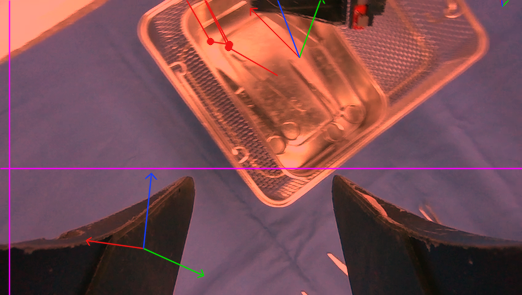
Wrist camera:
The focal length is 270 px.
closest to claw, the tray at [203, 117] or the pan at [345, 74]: the tray
